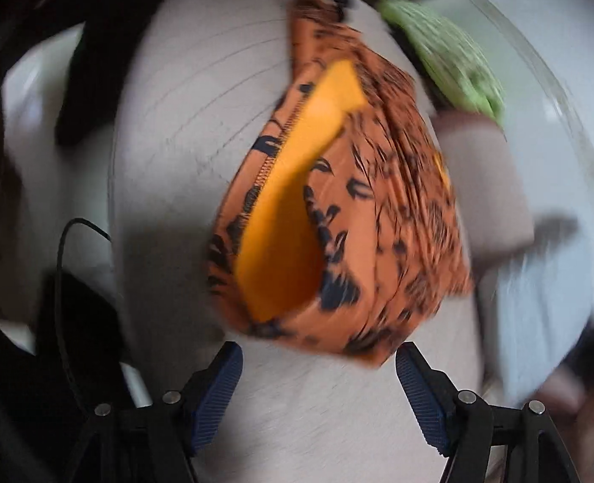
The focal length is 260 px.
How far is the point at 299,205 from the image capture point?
0.618ft

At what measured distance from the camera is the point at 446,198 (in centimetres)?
39.6

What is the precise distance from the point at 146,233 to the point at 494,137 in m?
0.83

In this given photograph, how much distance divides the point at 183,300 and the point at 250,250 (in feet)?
0.17

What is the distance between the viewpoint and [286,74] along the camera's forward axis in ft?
0.78

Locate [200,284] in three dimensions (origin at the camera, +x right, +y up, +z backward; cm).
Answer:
(-5.5, -2.3, -14.1)

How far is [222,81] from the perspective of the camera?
0.18 meters

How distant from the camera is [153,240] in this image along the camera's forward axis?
0.424ft

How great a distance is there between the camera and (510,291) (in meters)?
0.39

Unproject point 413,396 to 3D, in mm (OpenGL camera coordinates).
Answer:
(45, -60, -82)

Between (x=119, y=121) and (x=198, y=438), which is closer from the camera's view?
(x=198, y=438)

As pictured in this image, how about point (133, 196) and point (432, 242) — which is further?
point (432, 242)

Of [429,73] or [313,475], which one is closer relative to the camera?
[313,475]

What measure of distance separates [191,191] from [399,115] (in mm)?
352

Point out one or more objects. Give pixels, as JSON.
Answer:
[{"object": "black cable", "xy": [59, 273]}, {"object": "shirt", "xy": [377, 213]}]

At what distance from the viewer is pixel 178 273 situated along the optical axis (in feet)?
0.44

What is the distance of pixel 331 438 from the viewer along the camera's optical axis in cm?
16.4

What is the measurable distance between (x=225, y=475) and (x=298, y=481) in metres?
0.06
